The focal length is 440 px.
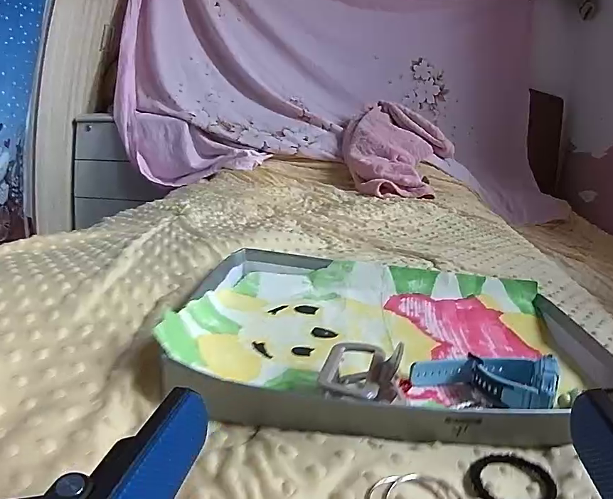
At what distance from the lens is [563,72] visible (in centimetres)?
159.6

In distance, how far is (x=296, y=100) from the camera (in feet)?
4.802

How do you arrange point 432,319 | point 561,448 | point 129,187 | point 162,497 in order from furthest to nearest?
point 129,187 > point 432,319 > point 561,448 > point 162,497

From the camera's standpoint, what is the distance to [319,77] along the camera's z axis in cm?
155.7

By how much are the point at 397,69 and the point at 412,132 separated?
15.99 inches

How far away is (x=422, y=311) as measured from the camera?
432 mm

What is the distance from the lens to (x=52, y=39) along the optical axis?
1047mm

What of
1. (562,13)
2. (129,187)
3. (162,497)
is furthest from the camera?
(562,13)

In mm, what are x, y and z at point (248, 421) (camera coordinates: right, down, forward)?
(-36, 98, 239)

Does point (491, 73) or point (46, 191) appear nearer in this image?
point (46, 191)

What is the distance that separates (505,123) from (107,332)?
5.656 feet

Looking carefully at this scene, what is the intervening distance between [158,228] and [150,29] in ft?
3.823

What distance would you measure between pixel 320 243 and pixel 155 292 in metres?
0.305

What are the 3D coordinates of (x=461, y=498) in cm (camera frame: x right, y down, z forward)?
(7.5, 12.9, 19.0)

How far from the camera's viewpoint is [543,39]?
1.572 meters

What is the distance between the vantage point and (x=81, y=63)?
4.077 feet

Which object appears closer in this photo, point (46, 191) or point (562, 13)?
point (46, 191)

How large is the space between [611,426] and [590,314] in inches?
20.15

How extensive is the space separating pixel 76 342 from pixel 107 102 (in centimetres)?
138.2

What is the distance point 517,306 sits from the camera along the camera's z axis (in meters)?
0.442

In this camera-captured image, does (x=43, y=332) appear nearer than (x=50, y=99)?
Yes

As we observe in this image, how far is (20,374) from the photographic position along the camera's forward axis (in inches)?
8.96

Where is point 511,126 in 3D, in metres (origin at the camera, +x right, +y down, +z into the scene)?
(0.826, -0.521, 1.615)
